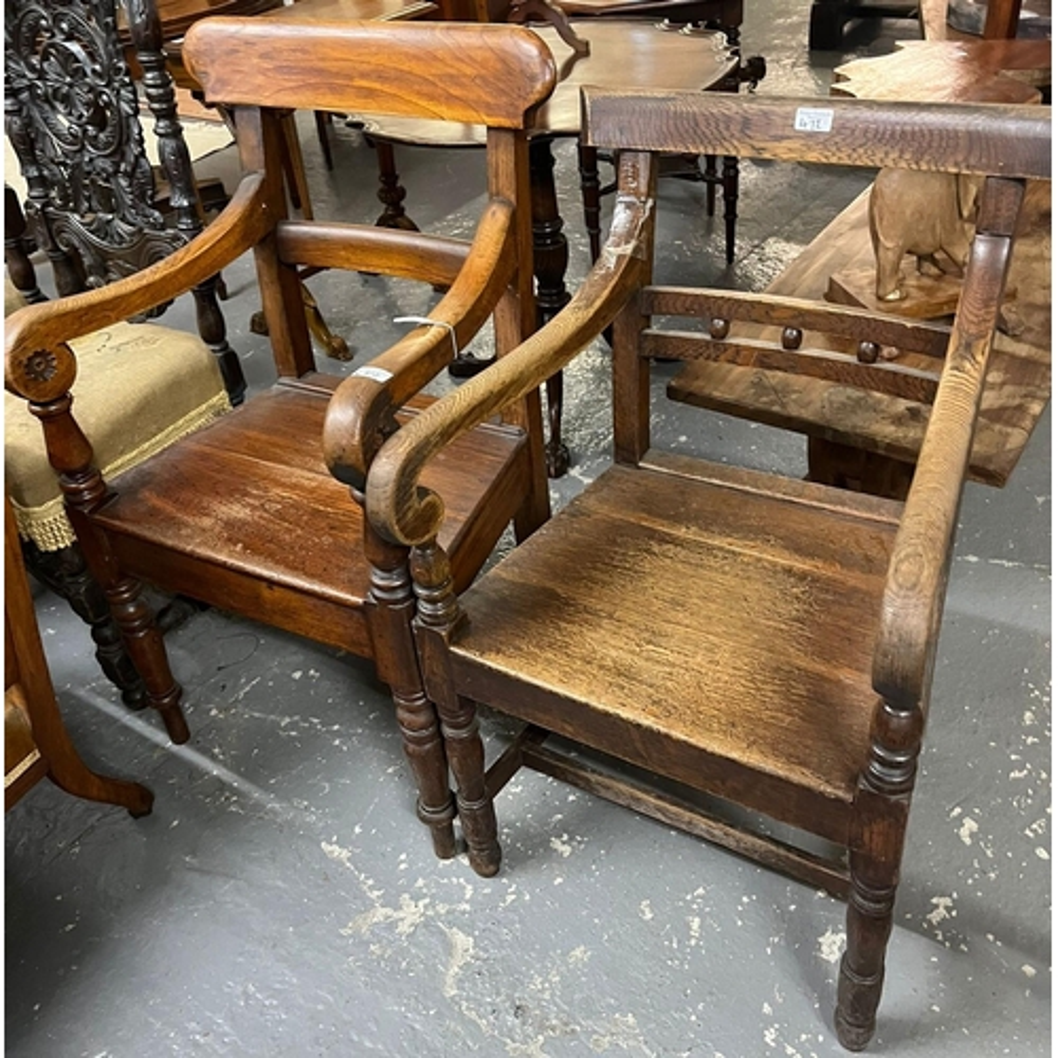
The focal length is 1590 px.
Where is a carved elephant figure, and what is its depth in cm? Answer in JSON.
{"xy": [919, 223], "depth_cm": 212.6}
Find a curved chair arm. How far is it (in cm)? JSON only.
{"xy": [942, 479], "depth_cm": 147.5}
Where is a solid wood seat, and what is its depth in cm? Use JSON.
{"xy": [701, 631], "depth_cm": 170.1}
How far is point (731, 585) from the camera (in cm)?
176.4
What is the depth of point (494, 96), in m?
1.816
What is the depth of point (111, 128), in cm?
232.2
